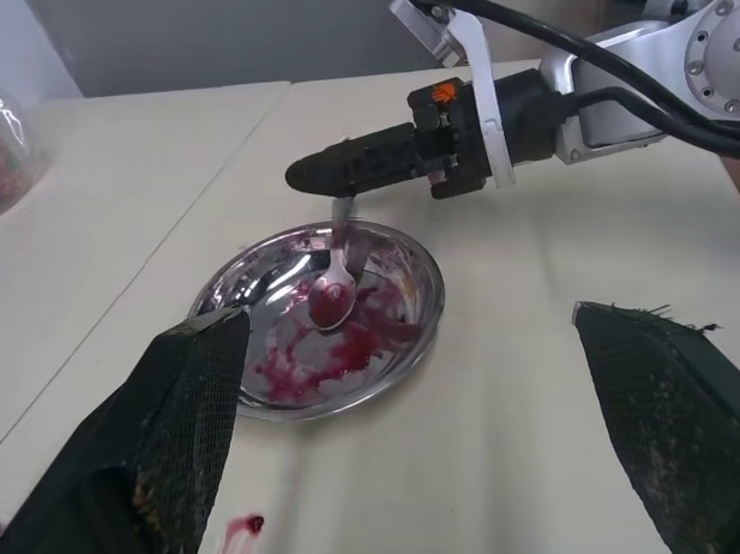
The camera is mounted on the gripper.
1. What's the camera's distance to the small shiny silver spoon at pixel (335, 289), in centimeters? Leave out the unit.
27.9
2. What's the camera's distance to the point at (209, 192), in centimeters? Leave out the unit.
41.4
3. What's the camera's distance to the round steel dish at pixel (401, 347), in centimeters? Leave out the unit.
24.0
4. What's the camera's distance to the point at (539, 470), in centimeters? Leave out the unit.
19.0
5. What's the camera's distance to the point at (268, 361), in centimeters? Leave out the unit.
25.3
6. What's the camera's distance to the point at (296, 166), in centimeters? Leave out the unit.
25.1
